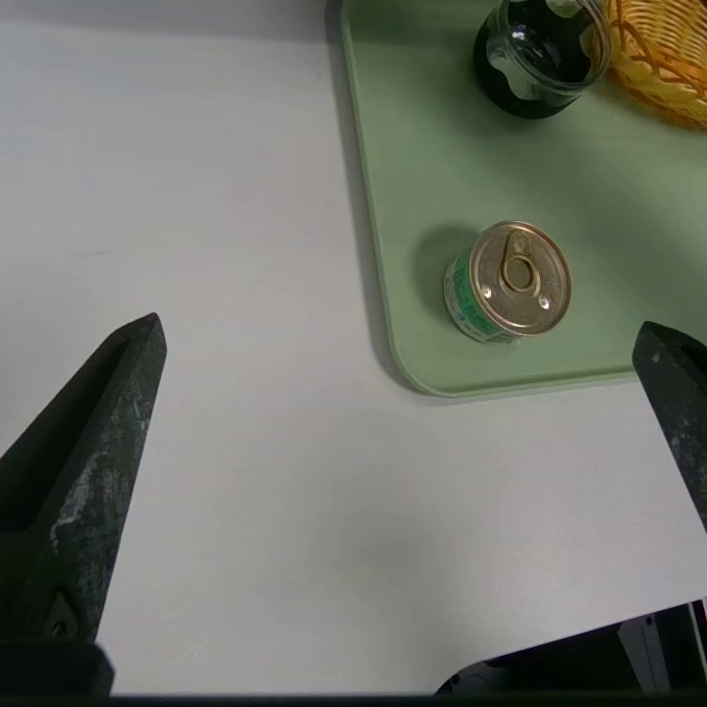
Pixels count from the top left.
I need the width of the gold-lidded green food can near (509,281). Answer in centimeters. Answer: ~7.2cm.
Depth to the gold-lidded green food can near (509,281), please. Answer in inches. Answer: ~13.7in.
